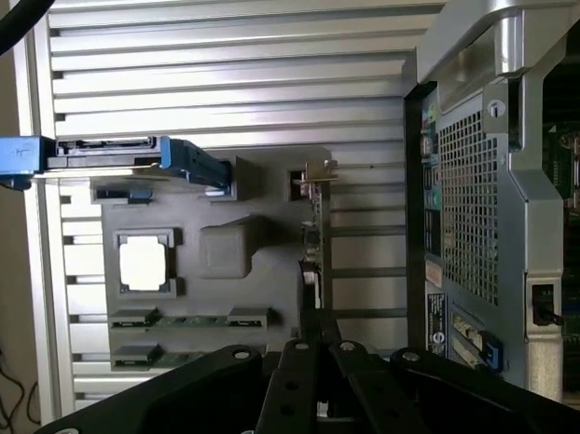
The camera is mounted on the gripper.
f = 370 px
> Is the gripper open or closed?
It looks closed or nearly closed
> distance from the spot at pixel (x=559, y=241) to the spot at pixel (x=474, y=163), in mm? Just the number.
71
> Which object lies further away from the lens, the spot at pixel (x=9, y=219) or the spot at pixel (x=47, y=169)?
spot at pixel (x=9, y=219)
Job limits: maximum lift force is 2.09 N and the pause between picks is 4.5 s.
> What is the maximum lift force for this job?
The maximum lift force is 2.09 N.
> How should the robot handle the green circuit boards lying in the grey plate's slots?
Hold them gently by their edges and avoid touching the contacts or components.
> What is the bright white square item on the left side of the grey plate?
A computer chip, likely a processor
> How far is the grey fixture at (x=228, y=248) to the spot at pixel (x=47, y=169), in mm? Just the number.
106
